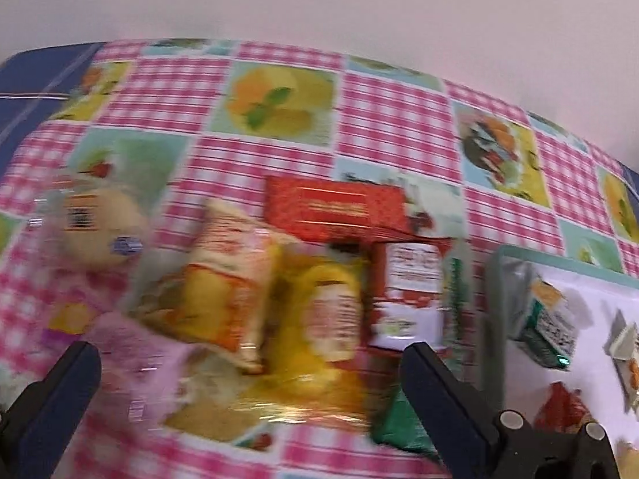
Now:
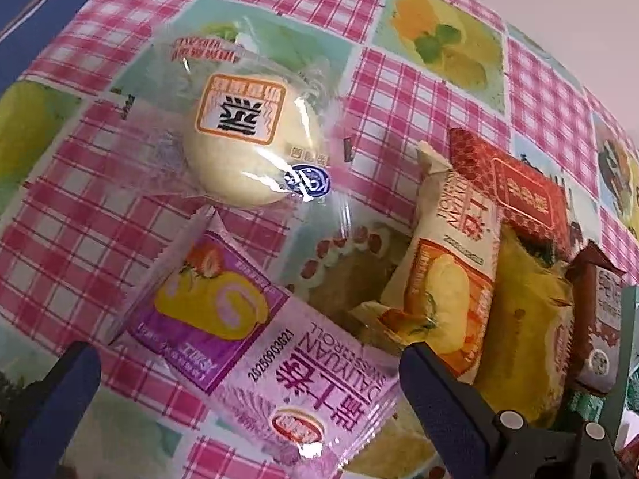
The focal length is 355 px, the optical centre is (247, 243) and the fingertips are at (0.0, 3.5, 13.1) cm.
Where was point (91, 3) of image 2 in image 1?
[22, 148]
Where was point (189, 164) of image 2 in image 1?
[67, 250]
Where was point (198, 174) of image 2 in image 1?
[70, 255]
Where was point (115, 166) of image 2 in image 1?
[37, 257]
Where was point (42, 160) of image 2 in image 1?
[0, 259]
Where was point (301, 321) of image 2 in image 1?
[114, 325]
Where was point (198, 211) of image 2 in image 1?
[75, 275]
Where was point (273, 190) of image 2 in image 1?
[110, 256]
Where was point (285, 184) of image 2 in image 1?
[114, 250]
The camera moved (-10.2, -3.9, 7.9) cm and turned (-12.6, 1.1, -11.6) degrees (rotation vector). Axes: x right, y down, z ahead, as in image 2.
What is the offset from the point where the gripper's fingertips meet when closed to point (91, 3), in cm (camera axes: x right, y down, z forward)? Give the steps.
In image 1: (22, 148)
Lens distortion: too large to triangulate
Depth by eye ≈ 20.1 cm
Right of the camera ≈ -11.7 cm
Down from the camera ≈ -17.9 cm
From the fingertips = (right, down, depth) − fingertips = (-11.7, -17.9, 20.1) − (0.0, 3.5, 13.1) = (-11.7, -21.4, 7.0) cm
Between the fingers? no
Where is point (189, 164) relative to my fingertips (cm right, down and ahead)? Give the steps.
In image 1: (67, 250)
Lens distortion: too large to triangulate
Depth by eye ≈ 14.1 cm
Right of the camera = (x − centre x) × depth ÷ focal length = (189 − 247) × 14.1 ÷ 355 = -2.3 cm
Down from the camera = (y − centre y) × depth ÷ focal length = (164 − 243) × 14.1 ÷ 355 = -3.1 cm
From the fingertips = (right, down, depth) − fingertips = (-2.3, -3.1, 14.1) − (0.0, 3.5, 13.1) = (-2.3, -6.6, 1.0) cm
Between the fingers? no
